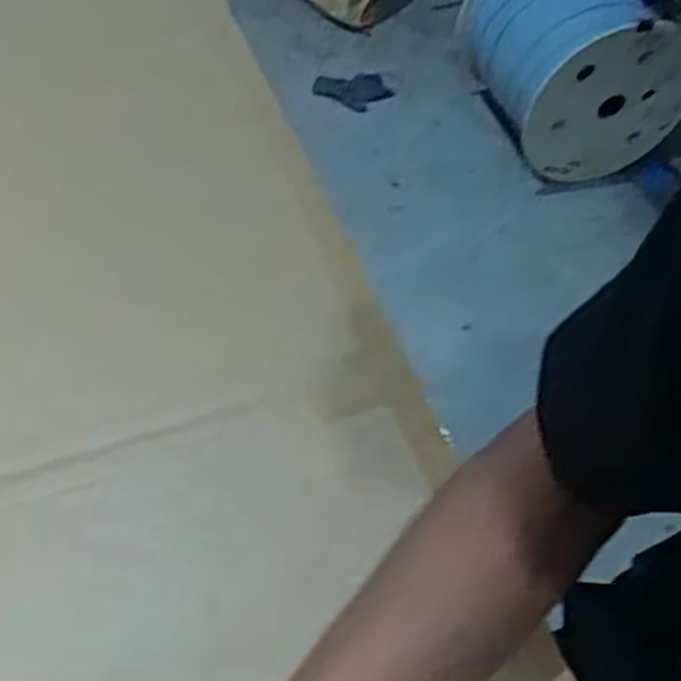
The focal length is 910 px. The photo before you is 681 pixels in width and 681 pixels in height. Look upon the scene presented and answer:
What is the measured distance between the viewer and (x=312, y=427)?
22.52 inches

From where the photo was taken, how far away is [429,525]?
457mm

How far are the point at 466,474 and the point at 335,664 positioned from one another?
0.111 m

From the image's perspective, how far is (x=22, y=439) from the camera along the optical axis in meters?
0.565

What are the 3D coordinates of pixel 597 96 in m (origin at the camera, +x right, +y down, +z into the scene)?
(0.469, -0.446, 1.660)

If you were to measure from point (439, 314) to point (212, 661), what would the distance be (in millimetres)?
1130

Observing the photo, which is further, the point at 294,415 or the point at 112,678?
the point at 294,415

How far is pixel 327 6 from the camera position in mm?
1975

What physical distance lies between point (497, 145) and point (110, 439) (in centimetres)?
139.6

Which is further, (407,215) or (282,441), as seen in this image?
(407,215)

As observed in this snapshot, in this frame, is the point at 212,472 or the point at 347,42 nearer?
the point at 212,472

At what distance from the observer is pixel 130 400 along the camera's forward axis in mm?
592

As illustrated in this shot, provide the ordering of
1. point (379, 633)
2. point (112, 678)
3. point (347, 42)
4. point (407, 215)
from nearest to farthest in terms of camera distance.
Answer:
point (379, 633)
point (112, 678)
point (407, 215)
point (347, 42)

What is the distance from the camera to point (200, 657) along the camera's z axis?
0.500 m

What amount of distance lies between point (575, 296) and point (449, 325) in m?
0.286

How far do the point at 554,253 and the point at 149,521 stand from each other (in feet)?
4.307

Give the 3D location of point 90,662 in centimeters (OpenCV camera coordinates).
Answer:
(-13.5, 17.4, 49.8)

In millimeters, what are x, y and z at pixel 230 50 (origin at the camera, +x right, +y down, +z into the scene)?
(-113, -297, 922)

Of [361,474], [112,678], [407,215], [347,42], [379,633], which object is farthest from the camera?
[347,42]

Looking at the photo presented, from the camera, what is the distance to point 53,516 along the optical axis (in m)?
0.535

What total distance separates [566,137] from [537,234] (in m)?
0.187

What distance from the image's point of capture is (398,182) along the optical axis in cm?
174.3

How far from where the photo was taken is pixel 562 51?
161.5 centimetres
